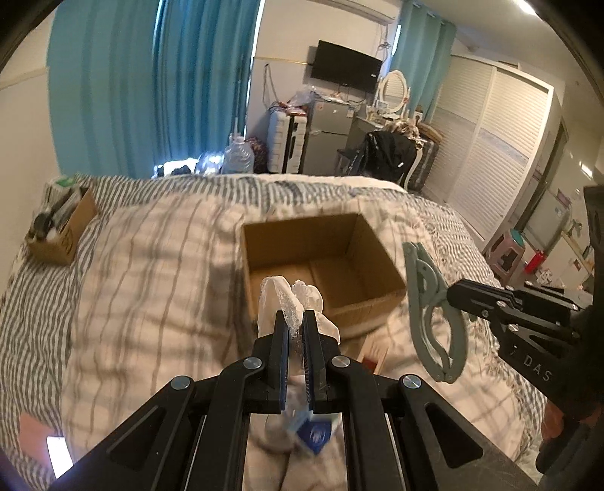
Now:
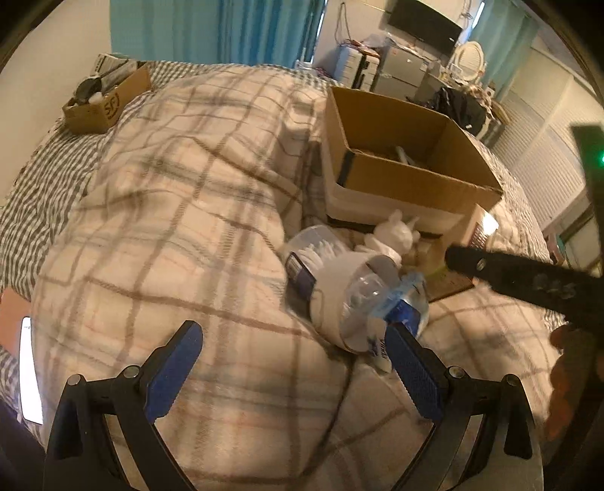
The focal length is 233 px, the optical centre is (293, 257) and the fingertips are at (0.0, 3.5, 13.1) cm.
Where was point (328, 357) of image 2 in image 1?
[267, 456]
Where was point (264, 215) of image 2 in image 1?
[208, 368]
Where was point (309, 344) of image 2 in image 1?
[252, 453]
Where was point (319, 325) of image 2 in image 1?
[258, 437]
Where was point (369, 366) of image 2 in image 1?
[298, 457]
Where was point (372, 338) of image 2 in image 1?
[294, 442]
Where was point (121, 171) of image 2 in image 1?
[102, 347]
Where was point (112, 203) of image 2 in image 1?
[103, 372]
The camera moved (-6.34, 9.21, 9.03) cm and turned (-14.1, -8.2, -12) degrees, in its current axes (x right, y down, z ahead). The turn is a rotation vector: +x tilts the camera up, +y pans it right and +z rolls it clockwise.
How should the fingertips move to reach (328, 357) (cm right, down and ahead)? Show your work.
Match in image 1: (267, 456)
Lens distortion: too large to triangulate
Depth by eye ≈ 15.2 cm
Right of the camera ≈ 2.4 cm
Down from the camera ≈ 7.0 cm
From the fingertips = (right, down, depth) - fingertips = (2.4, 7.0, 15.2) - (0.0, 3.5, 13.1) = (2.4, 3.5, 2.1) cm
Between the fingers? no
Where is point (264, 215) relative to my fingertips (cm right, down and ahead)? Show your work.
Match in image 1: (208, 368)
Lens distortion: too large to triangulate
Depth by eye ≈ 21.4 cm
Right of the camera = (x - centre x) * depth / focal length = (264 - 293) * 21.4 / 233 = -2.7 cm
Down from the camera = (y - centre y) * depth / focal length = (215 - 257) * 21.4 / 233 = -3.9 cm
From the fingertips = (right, down, depth) - fingertips = (-2.7, -3.9, 21.4) - (0.0, 3.5, 13.1) = (-2.7, -7.4, 8.3) cm
Between the fingers? no
